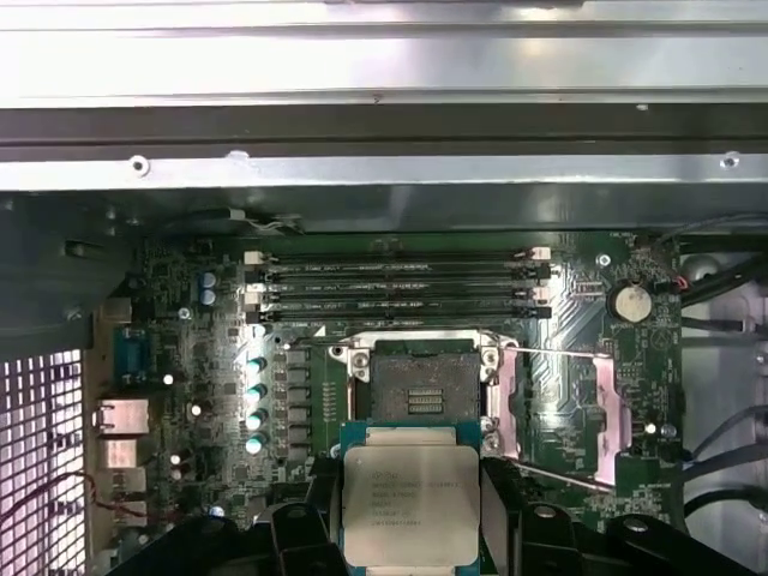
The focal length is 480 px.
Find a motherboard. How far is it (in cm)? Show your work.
Location: (265, 342)
Endpoints: (114, 380), (679, 380)
Apparent size = 679 - 114 = 565 px
True size ~ 30.7 cm
Depth = focal length * true size / apparent size = 480 * 30.7 / 565 = 26.1 cm
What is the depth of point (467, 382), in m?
0.257
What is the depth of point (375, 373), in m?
0.256
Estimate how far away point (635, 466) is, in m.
0.262
